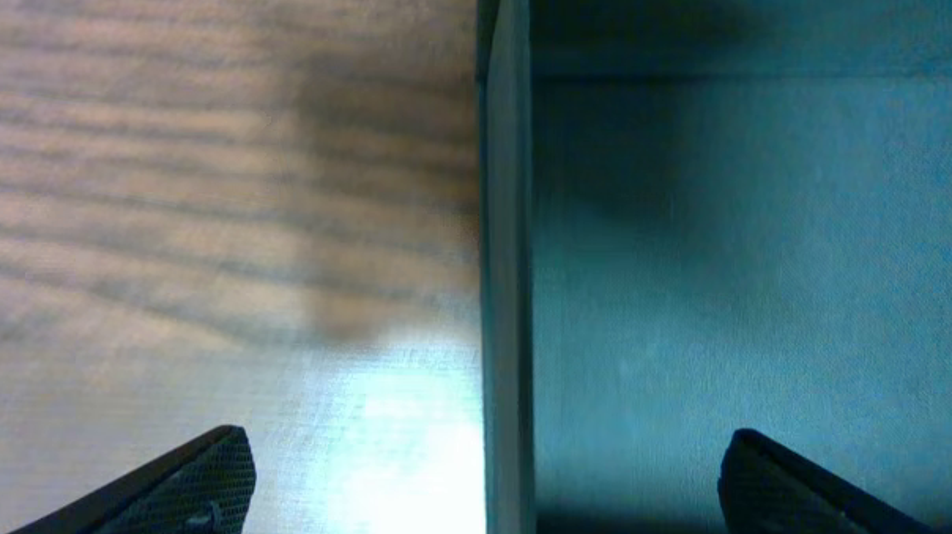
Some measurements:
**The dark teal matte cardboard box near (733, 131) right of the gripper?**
Yes.

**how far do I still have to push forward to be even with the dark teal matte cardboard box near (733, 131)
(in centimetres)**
8.0

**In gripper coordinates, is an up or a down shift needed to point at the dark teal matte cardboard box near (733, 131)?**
up

